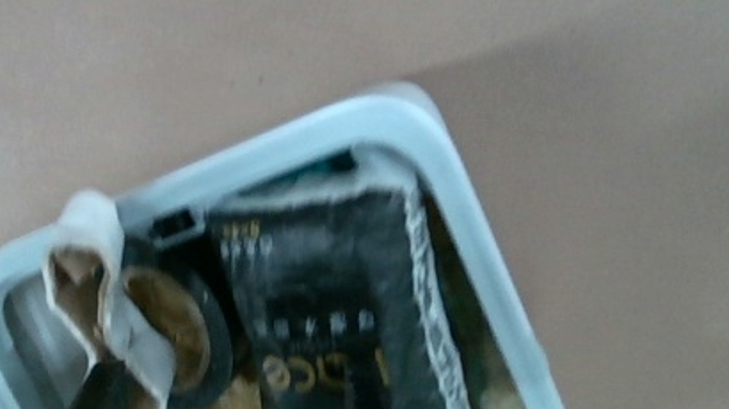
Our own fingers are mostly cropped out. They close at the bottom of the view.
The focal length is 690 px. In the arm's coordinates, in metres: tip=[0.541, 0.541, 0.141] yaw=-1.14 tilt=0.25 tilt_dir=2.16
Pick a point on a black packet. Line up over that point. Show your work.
Black packet: pixel (322, 292)
Where the gripper would land: (257, 355)
Gap right in the image ≈ 0.022 m
Gap up in the image ≈ 0.028 m
Image right, in the arm's axes = (cos(yaw), sin(yaw)) = (cos(-1.14), sin(-1.14)) = (0.418, -0.909)
Image up, in the arm's axes = (-sin(yaw), cos(yaw)) = (0.909, 0.418)
Move = gap right × image right + gap up × image up = 0.022 × (0.418, -0.909) + 0.028 × (0.909, 0.418) = (0.035, -0.008) m
Goal = tip + move = (0.541, 0.541) + (0.035, -0.008) = (0.576, 0.533) m
Length of the move = √(0.035² + (-0.008)²) = 0.036 m
Lined up already (within 0.02 m)? 0.036 ≥ 0.02, so no
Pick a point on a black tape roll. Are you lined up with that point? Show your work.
Black tape roll: pixel (210, 356)
Where the gripper would land: (257, 355)
Gap right in the image ≈ -0.011 m
Gap up in the image ≈ 0.003 m
Image right, in the arm's axes = (cos(yaw), sin(yaw)) = (cos(-1.14), sin(-1.14)) = (0.418, -0.909)
Image up, in the arm's axes = (-sin(yaw), cos(yaw)) = (0.909, 0.418)
Move = gap right × image right + gap up × image up = -0.011 × (0.418, -0.909) + 0.003 × (0.909, 0.418) = (-0.002, 0.011) m
Goal = tip + move = (0.541, 0.541) + (-0.002, 0.011) = (0.539, 0.552) m
Length of the move = √((-0.002)² + 0.011²) = 0.011 m
Lined up (within 0.02 m)? 0.011 < 0.02, so yes
